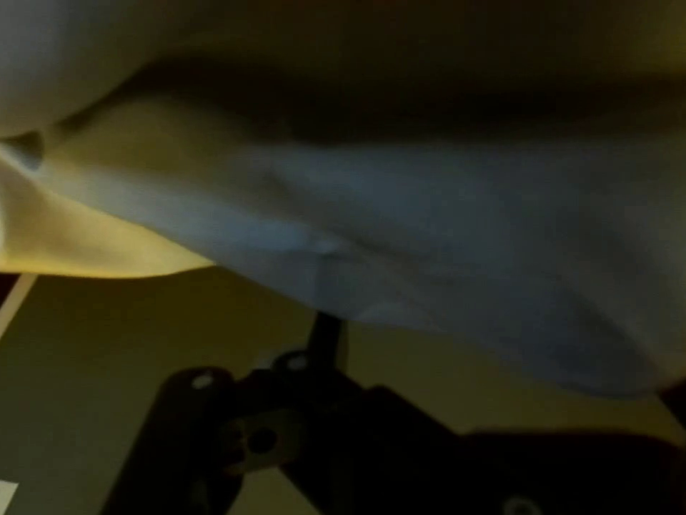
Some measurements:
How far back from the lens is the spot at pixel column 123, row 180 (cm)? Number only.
13.1
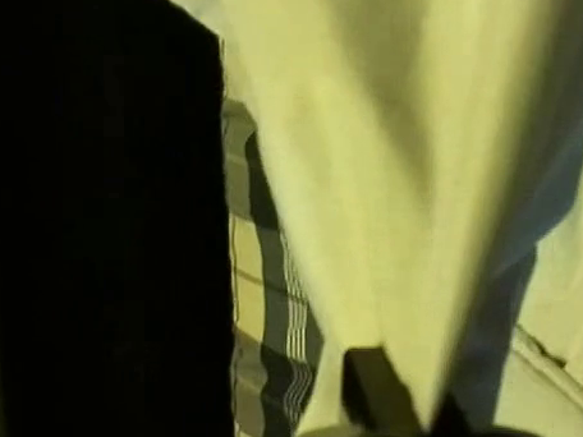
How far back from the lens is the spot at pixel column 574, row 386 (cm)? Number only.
78.3
